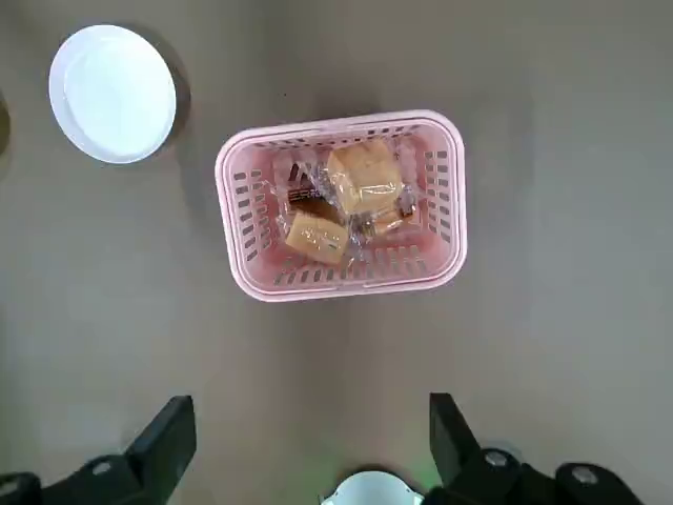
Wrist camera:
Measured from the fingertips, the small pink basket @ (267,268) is 40.9 cm away.
